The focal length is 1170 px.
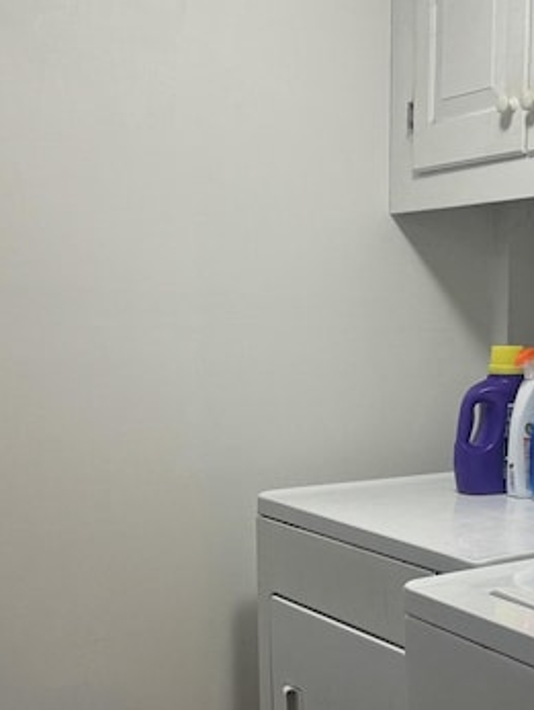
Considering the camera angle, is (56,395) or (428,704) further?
(56,395)

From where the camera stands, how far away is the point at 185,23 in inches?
91.8

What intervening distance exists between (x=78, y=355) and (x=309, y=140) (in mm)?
648

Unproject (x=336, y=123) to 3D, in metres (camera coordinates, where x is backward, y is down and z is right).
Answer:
(-2.48, -0.47, 0.15)

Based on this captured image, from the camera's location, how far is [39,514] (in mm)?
2219

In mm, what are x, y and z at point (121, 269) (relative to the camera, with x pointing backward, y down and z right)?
(-2280, -154, -268)

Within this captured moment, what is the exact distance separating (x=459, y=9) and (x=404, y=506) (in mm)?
947

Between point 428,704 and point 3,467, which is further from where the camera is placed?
point 3,467

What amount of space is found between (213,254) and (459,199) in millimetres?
492

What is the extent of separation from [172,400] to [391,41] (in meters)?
0.87

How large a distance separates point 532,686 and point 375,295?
4.30 feet

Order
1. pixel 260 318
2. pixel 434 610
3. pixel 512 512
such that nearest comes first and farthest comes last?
pixel 434 610
pixel 512 512
pixel 260 318

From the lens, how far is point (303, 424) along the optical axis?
245cm

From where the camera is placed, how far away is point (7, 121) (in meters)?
2.19

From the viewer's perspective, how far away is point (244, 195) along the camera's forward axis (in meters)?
2.39

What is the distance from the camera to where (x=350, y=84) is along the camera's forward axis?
2.49 metres

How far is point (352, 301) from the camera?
250 cm

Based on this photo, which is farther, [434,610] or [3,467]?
[3,467]

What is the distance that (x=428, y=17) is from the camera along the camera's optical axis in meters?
2.39

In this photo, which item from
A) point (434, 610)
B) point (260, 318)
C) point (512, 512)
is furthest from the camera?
point (260, 318)

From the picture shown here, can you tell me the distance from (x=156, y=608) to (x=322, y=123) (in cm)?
103

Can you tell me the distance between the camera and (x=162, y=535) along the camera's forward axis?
7.62 ft

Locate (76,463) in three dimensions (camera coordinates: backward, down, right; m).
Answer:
(-2.25, 0.21, -0.36)
